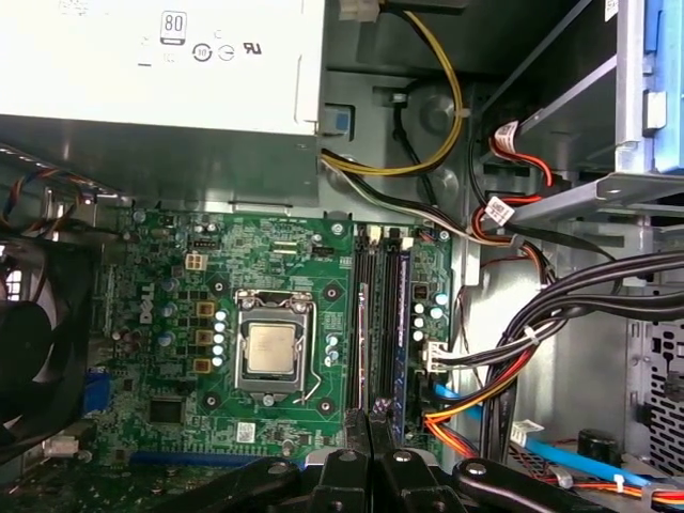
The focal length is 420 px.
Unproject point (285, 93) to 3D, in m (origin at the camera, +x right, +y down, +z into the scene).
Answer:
(-0.019, -0.058, 0.145)

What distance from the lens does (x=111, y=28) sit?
143 mm

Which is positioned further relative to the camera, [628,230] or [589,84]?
[628,230]

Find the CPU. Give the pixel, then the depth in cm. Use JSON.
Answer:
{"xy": [268, 348], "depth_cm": 27.4}

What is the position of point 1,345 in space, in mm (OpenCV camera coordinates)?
(-137, 34, 168)

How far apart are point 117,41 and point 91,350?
0.616 feet

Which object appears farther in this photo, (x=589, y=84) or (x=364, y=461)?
(x=589, y=84)

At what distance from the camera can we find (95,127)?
14.8 cm

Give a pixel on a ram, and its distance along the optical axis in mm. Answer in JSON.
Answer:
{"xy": [403, 332], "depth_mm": 260}

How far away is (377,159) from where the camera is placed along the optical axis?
0.300 meters

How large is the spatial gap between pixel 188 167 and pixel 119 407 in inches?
6.90

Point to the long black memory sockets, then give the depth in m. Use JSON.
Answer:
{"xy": [379, 322], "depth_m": 0.281}

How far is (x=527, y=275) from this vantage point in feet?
1.005

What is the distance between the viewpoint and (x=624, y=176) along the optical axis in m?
0.149

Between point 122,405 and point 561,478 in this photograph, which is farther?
point 122,405

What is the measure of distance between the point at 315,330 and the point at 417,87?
0.611 ft

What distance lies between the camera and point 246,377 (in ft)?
0.897

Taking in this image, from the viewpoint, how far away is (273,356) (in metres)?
0.274

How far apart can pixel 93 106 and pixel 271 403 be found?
20.1 cm

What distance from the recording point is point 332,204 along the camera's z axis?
29.6 centimetres
